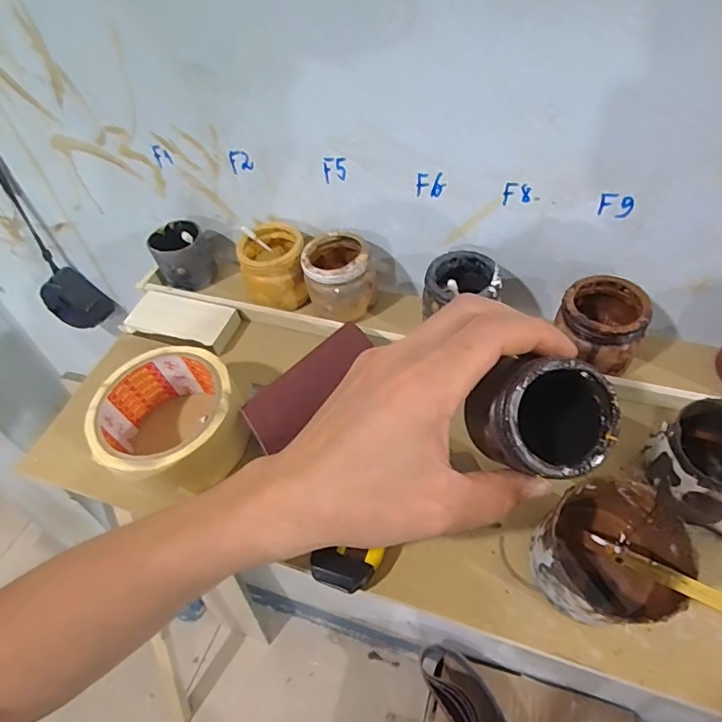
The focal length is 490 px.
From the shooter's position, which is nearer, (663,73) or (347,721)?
(663,73)

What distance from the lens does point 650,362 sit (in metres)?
0.361

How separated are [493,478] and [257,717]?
146.6 centimetres

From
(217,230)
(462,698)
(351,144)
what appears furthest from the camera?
(462,698)

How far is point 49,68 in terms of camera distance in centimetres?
39.6

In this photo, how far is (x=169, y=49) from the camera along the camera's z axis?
34.8 cm

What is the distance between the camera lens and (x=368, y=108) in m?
0.329

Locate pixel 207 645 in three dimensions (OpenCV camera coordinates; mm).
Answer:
(-451, 834, 1440)

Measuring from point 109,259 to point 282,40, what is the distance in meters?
0.355

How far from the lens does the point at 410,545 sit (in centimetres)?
29.6

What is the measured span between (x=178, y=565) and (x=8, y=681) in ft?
0.387

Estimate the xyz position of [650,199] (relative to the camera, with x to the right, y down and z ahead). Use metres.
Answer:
(0.183, -0.103, 0.311)

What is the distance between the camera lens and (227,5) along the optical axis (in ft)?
1.028

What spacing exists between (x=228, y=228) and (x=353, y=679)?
134.6cm

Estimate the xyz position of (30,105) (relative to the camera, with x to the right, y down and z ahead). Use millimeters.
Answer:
(-291, -225, 432)

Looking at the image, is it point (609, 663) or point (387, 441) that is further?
point (609, 663)

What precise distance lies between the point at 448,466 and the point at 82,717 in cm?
157.9

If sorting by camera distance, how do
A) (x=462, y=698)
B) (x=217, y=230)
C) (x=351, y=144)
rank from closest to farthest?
1. (x=351, y=144)
2. (x=217, y=230)
3. (x=462, y=698)

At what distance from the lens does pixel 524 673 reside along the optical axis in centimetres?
111.7

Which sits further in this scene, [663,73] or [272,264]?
[272,264]

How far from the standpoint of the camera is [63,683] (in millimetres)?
262

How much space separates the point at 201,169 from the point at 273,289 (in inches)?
4.69

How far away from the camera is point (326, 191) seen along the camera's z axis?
0.390 m
